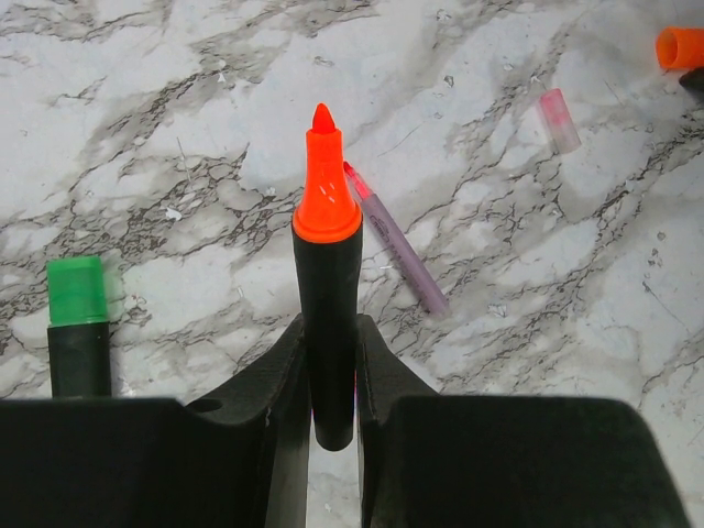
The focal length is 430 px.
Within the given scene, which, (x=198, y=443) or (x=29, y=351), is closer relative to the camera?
(x=198, y=443)

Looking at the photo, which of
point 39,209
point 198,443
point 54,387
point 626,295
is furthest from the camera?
point 626,295

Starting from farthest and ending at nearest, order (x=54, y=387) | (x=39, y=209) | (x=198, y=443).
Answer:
(x=39, y=209) > (x=54, y=387) > (x=198, y=443)

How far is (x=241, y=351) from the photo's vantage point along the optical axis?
0.234 m

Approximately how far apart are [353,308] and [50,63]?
0.254 m

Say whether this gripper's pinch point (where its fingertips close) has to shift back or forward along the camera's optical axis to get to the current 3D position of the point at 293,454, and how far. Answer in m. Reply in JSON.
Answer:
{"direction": "back", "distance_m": 0.061}

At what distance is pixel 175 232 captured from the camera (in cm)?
23.9

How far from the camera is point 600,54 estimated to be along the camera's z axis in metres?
0.286

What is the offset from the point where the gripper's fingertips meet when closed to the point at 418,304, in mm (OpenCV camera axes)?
(43, 1, 100)

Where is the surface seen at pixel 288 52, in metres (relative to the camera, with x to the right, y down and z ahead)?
(-0.041, -0.132, 0.261)

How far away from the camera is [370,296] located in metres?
0.246

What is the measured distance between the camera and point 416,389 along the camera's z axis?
0.084 meters

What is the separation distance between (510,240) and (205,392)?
0.196m

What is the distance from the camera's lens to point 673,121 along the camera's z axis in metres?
0.285

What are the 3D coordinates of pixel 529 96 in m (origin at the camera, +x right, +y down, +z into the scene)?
(0.112, -0.111, 0.276)

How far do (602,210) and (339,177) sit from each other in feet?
0.780

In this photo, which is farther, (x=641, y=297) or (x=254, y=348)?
(x=641, y=297)

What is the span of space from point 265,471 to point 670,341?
11.38 inches

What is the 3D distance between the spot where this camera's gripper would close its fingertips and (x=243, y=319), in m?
0.104

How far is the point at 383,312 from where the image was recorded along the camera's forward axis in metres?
0.246

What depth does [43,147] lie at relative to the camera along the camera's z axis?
237mm

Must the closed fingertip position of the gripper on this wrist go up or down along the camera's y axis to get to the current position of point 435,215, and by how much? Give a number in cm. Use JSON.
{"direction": "up", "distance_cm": 5.1}

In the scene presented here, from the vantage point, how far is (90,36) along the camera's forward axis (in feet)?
0.817

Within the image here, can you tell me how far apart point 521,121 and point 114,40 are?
9.90 inches

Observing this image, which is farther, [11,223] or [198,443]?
[11,223]

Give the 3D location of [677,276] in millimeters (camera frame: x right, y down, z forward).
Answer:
(203, 5, 270)

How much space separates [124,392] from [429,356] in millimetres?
165
